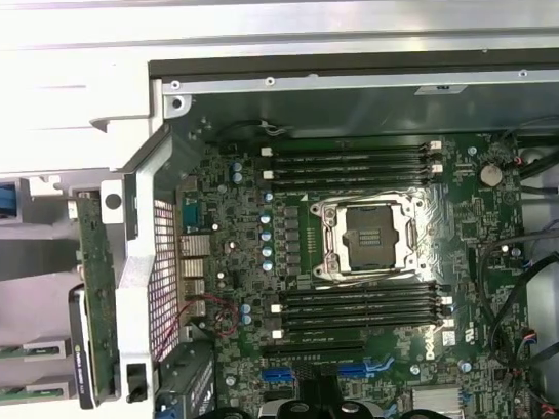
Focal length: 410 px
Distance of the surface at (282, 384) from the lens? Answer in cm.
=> About 35.0cm.
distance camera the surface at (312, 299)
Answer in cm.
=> About 35.3cm.
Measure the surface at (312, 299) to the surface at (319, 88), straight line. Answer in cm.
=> About 19.6cm.
